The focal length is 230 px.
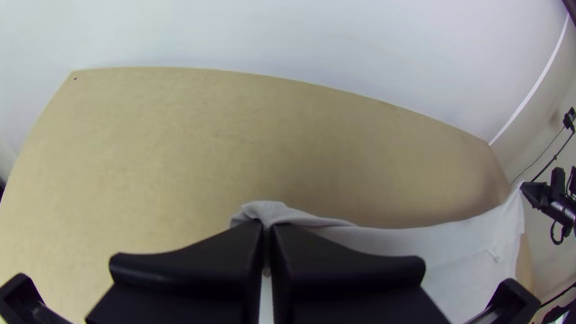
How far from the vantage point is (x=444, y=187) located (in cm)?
32.9

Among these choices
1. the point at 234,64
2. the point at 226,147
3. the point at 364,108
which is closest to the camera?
the point at 226,147

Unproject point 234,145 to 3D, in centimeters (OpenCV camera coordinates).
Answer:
(-5.8, -1.8, 24.2)

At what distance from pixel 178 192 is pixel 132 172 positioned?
5.5cm

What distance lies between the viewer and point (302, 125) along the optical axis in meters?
0.295

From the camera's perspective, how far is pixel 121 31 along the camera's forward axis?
22.5 centimetres

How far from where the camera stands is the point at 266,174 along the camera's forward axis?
23.3cm

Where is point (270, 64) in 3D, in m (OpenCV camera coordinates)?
(-0.027, -0.161, 0.348)

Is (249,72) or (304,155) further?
(249,72)

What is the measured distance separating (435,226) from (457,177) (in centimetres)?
19.1

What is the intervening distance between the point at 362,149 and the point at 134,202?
11.17 inches

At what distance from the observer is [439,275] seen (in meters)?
0.228

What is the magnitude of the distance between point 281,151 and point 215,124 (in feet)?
0.271

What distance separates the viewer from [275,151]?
0.255m

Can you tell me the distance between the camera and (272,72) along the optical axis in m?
0.362

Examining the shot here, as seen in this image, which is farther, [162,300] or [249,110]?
[249,110]

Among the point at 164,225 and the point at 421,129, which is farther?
the point at 421,129

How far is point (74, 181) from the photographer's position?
151 millimetres

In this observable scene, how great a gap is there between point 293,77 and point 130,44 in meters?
0.282

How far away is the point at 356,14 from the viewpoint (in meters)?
0.290

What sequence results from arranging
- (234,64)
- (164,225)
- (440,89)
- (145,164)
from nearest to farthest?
(164,225) → (145,164) → (234,64) → (440,89)

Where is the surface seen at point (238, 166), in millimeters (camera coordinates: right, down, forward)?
(-51, 4, 228)

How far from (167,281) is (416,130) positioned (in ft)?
1.574
